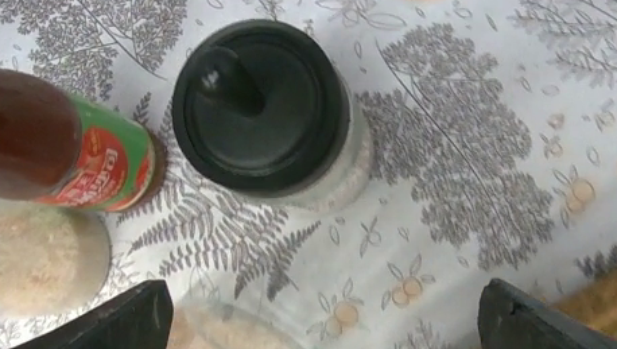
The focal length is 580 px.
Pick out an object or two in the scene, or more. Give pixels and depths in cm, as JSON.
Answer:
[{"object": "black-capped jar", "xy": [259, 111], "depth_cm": 19.7}]

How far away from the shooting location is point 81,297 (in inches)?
12.33

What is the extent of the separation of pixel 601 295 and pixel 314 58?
153mm

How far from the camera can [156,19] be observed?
0.34 metres

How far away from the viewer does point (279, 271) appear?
1.007 ft

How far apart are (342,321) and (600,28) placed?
19.5cm

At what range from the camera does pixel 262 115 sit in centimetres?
19.8

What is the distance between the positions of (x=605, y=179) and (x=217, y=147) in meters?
0.19

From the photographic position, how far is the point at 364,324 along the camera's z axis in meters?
0.29

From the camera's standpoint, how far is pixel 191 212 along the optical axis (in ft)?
1.06

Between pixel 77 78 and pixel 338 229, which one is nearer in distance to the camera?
pixel 338 229

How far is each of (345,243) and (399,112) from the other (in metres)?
0.07

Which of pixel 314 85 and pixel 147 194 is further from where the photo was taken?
pixel 147 194

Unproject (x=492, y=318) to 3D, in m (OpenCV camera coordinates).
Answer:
(0.044, 0.034, 0.134)

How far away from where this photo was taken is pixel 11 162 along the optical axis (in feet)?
0.72

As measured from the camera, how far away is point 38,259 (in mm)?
290

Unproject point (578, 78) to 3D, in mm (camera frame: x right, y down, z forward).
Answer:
(134, -47, 288)

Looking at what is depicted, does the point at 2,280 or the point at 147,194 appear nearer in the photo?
the point at 2,280
